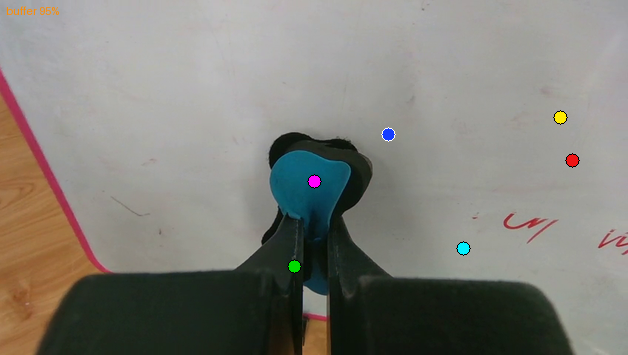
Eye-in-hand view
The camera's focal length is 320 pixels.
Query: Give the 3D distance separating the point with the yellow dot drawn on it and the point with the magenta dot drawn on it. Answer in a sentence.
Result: The point with the yellow dot drawn on it and the point with the magenta dot drawn on it are 4.0 inches apart.
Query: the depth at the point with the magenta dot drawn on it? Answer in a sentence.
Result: The camera sees the point with the magenta dot drawn on it at a depth of 4.6 inches.
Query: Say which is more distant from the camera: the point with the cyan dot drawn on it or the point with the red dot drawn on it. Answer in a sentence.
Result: Comparing the point with the red dot drawn on it and the point with the cyan dot drawn on it, the more distant object is the point with the cyan dot drawn on it.
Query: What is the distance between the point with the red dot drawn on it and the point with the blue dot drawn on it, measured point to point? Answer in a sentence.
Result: The vector from the point with the red dot drawn on it to the point with the blue dot drawn on it has a length of 3.2 inches.
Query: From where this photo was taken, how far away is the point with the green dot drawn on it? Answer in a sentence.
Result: The depth of the point with the green dot drawn on it is 3.3 inches.
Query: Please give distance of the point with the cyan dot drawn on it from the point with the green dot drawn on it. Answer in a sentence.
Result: Straight-line distance, the point with the cyan dot drawn on it to the point with the green dot drawn on it: 5.1 inches.
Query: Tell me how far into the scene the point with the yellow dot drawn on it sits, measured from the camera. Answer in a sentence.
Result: The picture puts the point with the yellow dot drawn on it at a depth of 5.0 inches.
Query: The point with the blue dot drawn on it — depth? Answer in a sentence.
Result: The distance from the camera to the point with the blue dot drawn on it comes out to 5.4 inches.
